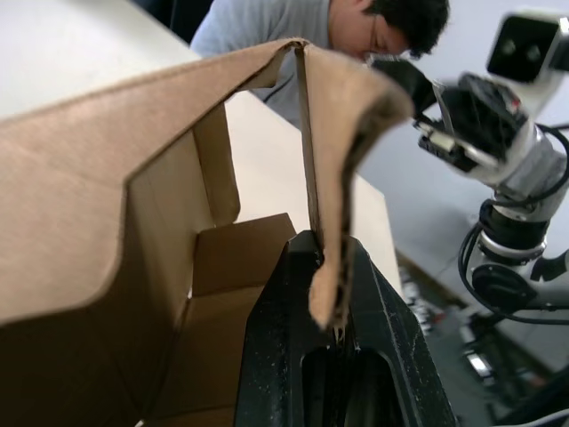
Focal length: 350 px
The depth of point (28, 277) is 71 millimeters.
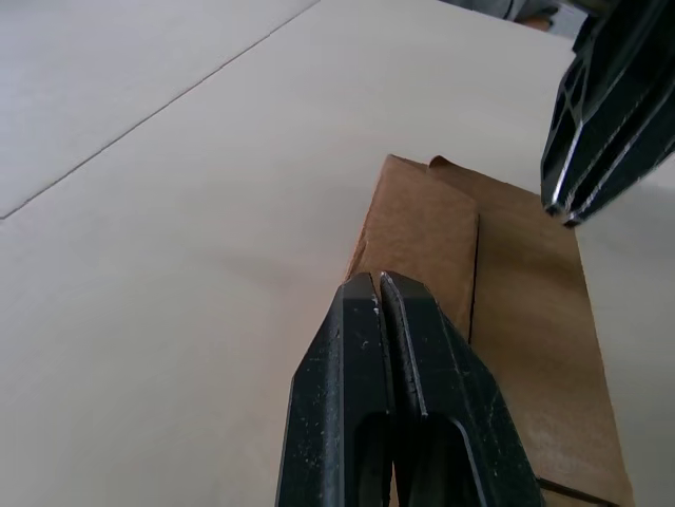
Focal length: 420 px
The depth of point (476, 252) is 119 millimeters.
